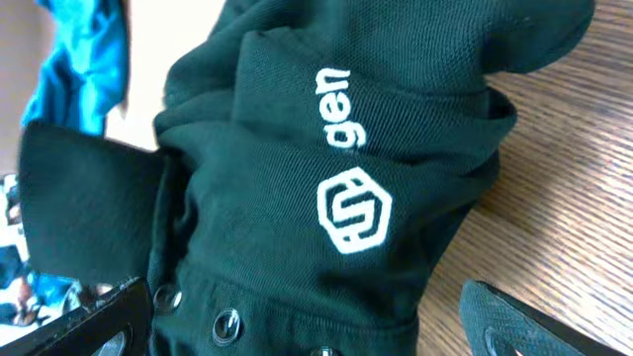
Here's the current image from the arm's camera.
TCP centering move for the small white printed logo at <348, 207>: Right 1.0 centimeters and up 2.6 centimeters
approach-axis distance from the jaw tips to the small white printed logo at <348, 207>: 0.7 centimeters
